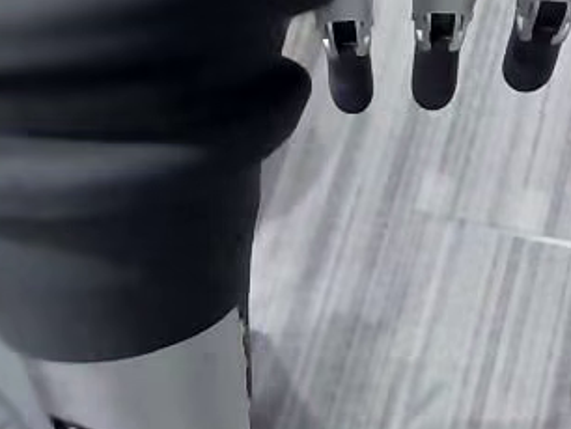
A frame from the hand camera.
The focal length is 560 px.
**Question:** How far away does point column 260, row 351 sit from the point where this was shot? Reply in plain English.
**Answer:** About 0.650 m from the camera.

**Question:** How far away does point column 60, row 185 sit from the point where this was shot? Reply in plain English.
**Answer:** About 0.046 m from the camera.

**Question:** How far away does point column 424, row 254 sit from the point where this was shot? Reply in plain English.
**Answer:** About 0.593 m from the camera.

**Question:** How far away does point column 459, row 94 sit from the point where this was shot? Reply in plain English.
**Answer:** About 0.632 m from the camera.

